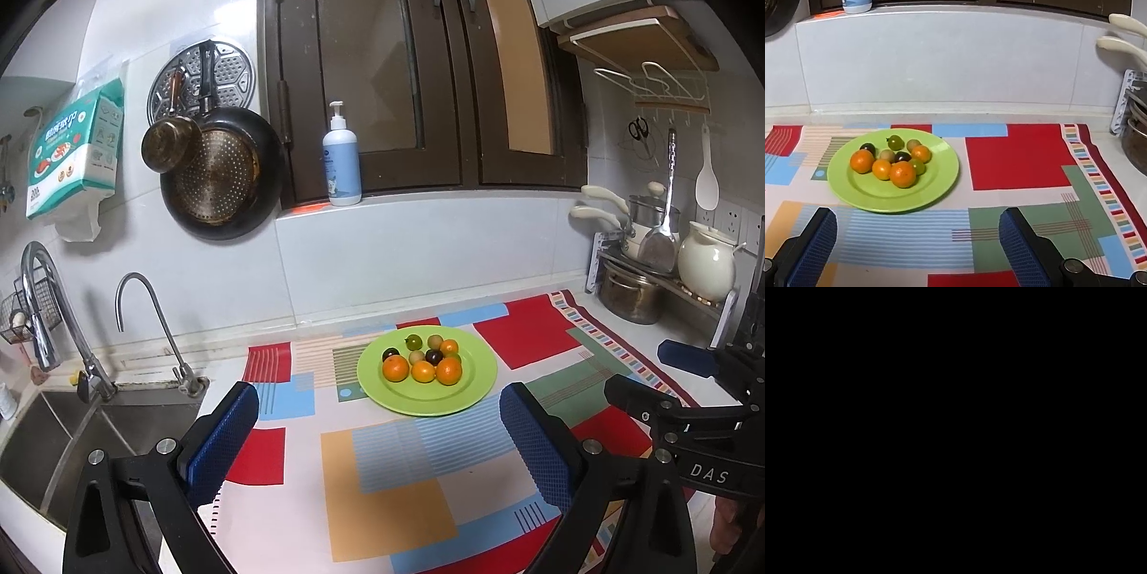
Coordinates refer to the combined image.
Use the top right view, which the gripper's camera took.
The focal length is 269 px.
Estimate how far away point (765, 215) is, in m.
0.366
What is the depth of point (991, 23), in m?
0.457
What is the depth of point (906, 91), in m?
0.543
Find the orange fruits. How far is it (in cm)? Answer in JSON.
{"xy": [902, 175], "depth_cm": 39.8}
